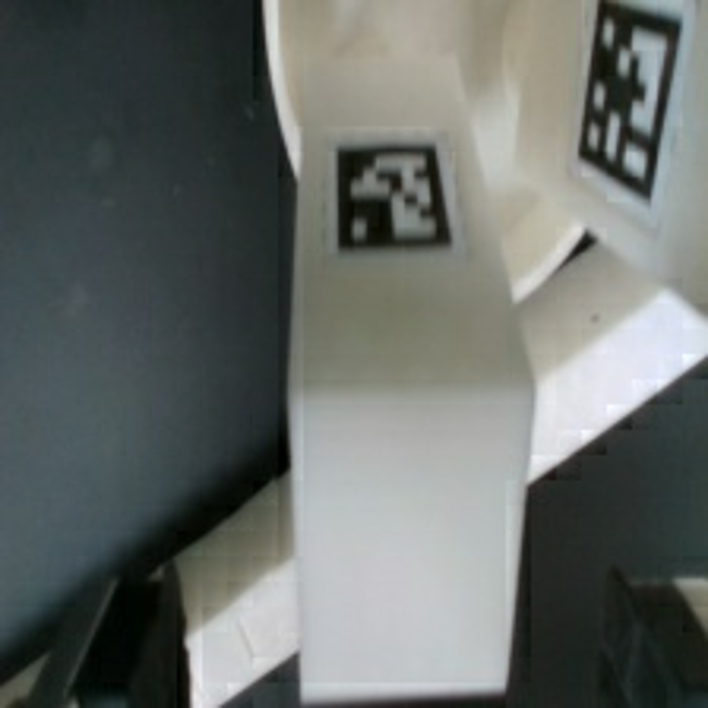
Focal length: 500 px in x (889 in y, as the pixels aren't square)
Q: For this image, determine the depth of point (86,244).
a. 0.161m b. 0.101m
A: a
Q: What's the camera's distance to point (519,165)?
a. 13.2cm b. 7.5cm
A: a
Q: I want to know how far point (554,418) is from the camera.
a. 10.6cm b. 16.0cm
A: b
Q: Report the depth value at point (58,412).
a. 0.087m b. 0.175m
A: b
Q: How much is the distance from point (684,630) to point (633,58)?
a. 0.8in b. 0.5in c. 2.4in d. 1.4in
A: c
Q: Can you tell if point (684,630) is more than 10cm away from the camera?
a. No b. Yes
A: a
